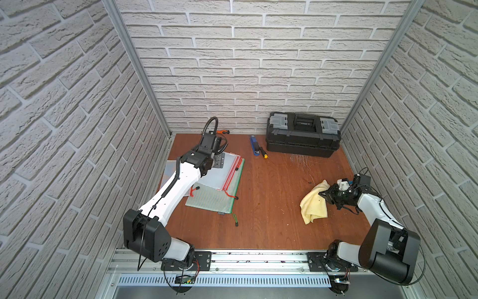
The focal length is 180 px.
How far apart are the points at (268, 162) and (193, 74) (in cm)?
64.2
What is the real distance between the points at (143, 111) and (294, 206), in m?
0.940
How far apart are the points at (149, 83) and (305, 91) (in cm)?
86.1
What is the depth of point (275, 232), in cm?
83.3
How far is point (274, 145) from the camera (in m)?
1.042
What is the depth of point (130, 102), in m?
0.853
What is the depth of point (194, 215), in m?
0.878
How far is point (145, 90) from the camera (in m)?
0.977
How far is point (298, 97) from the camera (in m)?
1.062
